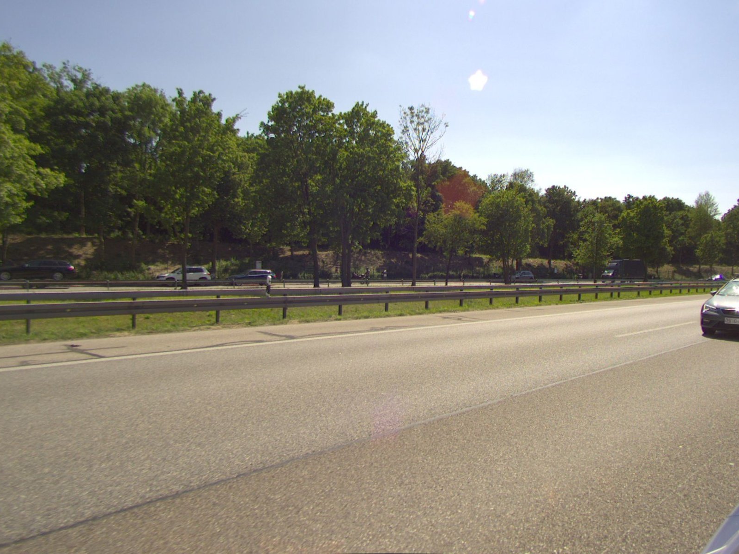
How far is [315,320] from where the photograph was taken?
13542mm

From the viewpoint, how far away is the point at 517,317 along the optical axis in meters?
14.9

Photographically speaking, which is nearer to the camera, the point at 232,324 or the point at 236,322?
the point at 232,324

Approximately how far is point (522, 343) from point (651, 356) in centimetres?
232

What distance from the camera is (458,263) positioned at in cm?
7632

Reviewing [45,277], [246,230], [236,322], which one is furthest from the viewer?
[246,230]

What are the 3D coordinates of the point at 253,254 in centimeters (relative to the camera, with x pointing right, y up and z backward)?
(-1575, 301, -6337)

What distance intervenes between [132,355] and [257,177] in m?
23.7

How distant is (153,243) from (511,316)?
52736 millimetres

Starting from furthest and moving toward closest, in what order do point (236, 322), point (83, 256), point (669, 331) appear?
1. point (83, 256)
2. point (236, 322)
3. point (669, 331)

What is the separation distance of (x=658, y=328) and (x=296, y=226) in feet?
68.6

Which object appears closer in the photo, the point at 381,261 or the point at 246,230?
the point at 246,230

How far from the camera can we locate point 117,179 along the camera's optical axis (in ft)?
154

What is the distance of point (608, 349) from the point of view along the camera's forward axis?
8614mm

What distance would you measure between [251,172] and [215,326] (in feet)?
67.3

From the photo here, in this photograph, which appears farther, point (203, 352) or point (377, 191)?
point (377, 191)

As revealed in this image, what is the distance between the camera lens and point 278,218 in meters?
28.9

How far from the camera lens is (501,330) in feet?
37.3

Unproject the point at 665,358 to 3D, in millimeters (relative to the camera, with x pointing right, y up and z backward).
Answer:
(5155, -1358, -7782)

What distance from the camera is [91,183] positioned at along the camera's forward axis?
139 ft

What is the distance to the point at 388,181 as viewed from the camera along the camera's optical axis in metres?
27.9

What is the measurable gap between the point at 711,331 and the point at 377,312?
30.7 ft

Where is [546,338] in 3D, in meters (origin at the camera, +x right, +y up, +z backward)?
(3.95, -1.32, -10.07)
